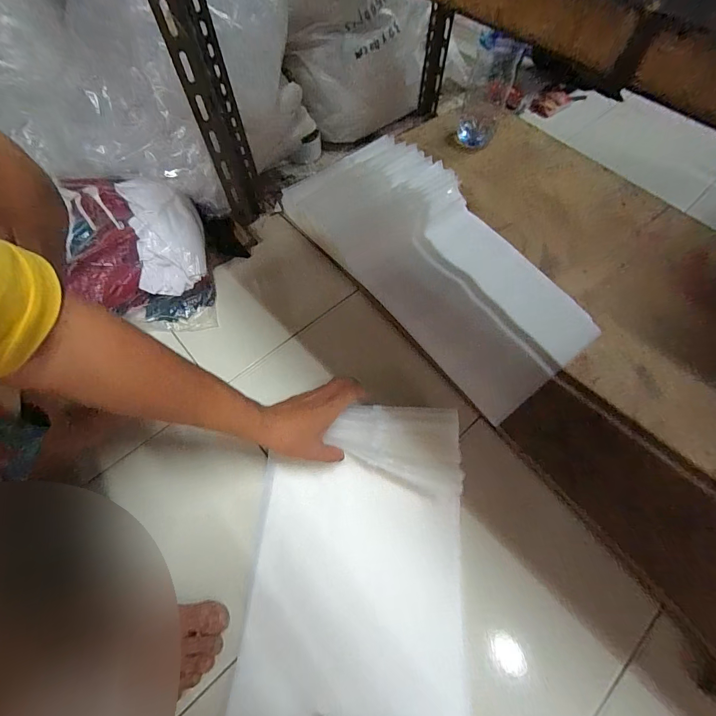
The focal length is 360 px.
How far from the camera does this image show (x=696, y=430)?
515 millimetres

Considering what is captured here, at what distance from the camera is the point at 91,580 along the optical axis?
0.431 m

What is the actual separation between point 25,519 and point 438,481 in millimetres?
508

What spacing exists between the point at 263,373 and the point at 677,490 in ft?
1.962

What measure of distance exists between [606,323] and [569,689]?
1.660 ft

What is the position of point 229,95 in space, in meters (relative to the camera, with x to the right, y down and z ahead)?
(-0.207, -0.422, 0.577)

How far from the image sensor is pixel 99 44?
0.542 meters

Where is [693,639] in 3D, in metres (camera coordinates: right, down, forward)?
(0.381, 0.320, 0.408)

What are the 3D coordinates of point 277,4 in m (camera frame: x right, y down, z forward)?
(-0.129, -0.567, 0.574)

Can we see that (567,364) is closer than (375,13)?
Yes

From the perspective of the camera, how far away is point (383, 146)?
27.07 inches

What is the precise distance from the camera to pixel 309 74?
716 millimetres

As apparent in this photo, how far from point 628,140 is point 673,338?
2.012ft

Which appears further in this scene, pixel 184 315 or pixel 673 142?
pixel 673 142

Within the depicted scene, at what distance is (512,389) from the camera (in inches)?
21.14

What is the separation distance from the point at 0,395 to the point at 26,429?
0.044m

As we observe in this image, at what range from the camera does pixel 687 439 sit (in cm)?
50.9

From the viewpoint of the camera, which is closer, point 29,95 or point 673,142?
point 29,95

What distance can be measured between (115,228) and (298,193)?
12.14 inches

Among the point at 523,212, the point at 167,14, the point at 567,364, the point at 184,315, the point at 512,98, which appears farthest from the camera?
the point at 512,98

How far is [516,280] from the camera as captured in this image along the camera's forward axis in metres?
0.604

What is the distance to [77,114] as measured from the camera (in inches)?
22.77

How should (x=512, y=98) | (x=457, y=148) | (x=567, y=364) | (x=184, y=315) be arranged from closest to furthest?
(x=567, y=364), (x=184, y=315), (x=457, y=148), (x=512, y=98)
